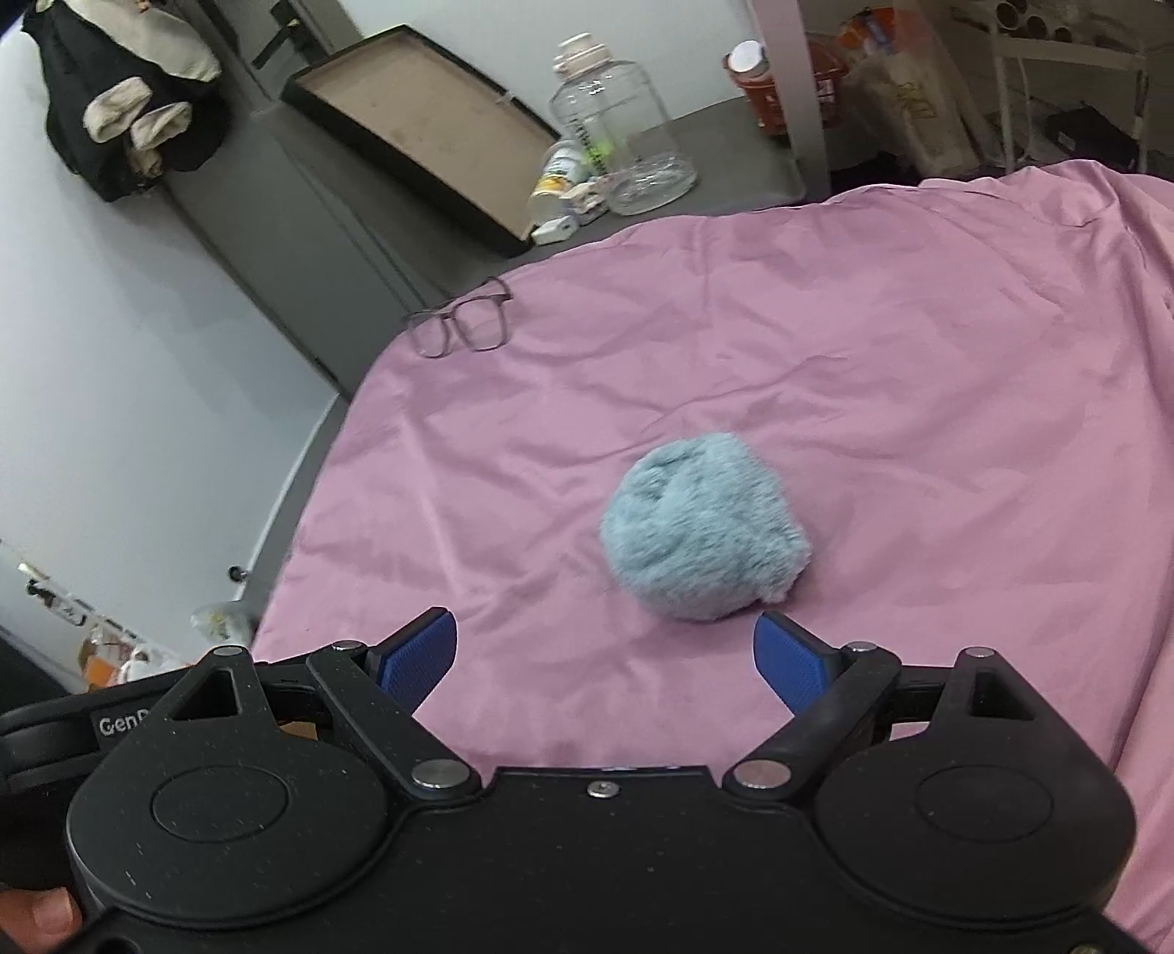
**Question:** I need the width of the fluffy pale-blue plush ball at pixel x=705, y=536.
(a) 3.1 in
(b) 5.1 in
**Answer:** a

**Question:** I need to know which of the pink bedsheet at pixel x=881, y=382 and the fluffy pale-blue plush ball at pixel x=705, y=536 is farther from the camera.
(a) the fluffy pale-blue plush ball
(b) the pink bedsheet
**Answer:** b

